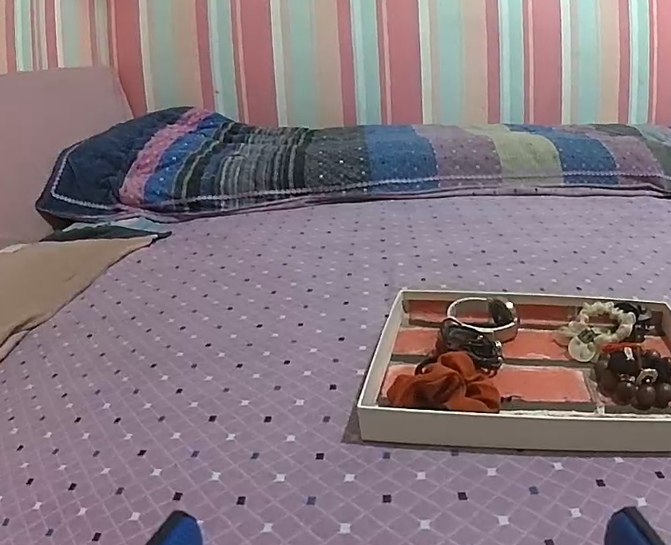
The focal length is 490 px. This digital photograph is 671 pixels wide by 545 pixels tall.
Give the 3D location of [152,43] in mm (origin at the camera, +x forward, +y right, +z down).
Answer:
(1742, -746, -944)

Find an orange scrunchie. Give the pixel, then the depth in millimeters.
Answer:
[444,384], 369 millimeters

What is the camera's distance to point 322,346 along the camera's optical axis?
1.797 feet

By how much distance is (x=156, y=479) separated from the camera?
0.36m

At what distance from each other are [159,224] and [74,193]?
1.046ft

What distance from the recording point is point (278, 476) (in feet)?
1.15

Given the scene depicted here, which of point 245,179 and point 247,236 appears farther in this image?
point 245,179

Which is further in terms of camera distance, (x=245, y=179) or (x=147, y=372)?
(x=245, y=179)

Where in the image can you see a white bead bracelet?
(600, 324)

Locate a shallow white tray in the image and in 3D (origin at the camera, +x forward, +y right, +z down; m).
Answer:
(548, 432), at (0.335, 0.162, 0.119)

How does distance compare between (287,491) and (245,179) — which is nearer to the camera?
(287,491)

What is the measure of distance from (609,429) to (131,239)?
1.02m

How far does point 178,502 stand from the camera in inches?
13.05

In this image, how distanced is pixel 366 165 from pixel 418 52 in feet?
2.49

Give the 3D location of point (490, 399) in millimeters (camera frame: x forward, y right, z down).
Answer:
(375, 126, 101)

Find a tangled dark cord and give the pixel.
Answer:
(468, 344)

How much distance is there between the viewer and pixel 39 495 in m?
0.34

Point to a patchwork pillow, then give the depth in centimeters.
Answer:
(400, 163), 120.7 centimeters

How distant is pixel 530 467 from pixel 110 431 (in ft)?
1.26

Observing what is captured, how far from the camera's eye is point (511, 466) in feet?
1.10

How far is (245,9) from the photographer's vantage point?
168.1cm

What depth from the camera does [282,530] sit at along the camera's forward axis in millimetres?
300

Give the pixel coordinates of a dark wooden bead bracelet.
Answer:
(640,380)
